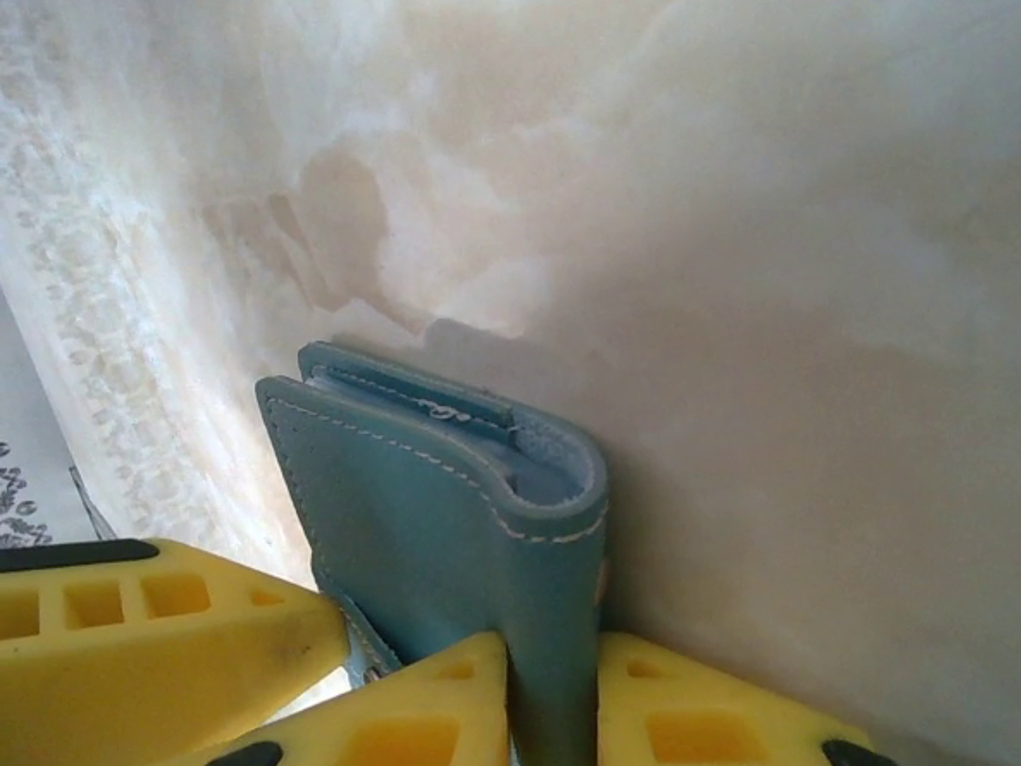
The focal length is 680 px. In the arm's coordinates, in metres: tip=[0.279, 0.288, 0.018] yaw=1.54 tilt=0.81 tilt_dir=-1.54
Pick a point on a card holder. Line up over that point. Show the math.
Card holder: pixel (414, 510)
Spot straight below the gripper: (592, 639)
Offset right in the picture ≈ -0.019 m
Offset up in the picture ≈ 0.021 m
Picture right, in the arm's axes = (cos(yaw), sin(yaw)) = (cos(1.54), sin(1.54)) = (0.031, 1.000)
Picture up, in the arm's axes = (-sin(yaw), cos(yaw)) = (-1.000, 0.031)
Move = offset right * picture right + offset up * picture up = -0.019 * (0.031, 1.000) + 0.021 * (-1.000, 0.031) = (-0.022, -0.018) m
Goal = tip + move = (0.279, 0.288) + (-0.022, -0.018) = (0.257, 0.270) m
Length of the move = sqrt((-0.022)^2 + (-0.018)^2) = 0.028 m
Already lined up (within 0.02 m)? 0.028 >= 0.02, so no
